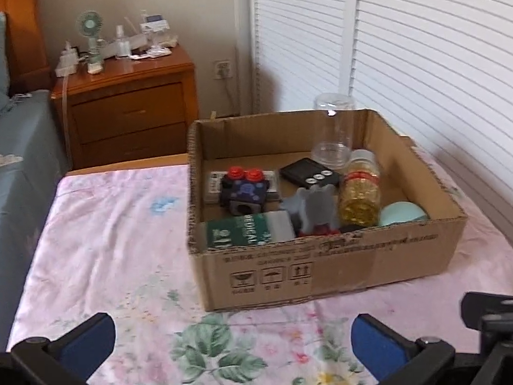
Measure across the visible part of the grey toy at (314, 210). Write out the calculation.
Physical size: about 4.4 cm
Edge pixels: (288, 213), (336, 208)
Apparent size = sqrt((336 - 288)^2 + (213 - 208)^2) = 48 px
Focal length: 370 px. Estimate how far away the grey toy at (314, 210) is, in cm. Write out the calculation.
Depth = focal length * physical size / apparent size = 370 * 4.4 / 48 = 33.9 cm
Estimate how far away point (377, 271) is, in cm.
31.3
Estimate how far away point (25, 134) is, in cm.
86.4
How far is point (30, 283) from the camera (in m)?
0.364
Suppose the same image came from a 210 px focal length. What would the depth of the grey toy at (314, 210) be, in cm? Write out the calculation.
Depth = focal length * physical size / apparent size = 210 * 4.4 / 48 = 19.3 cm
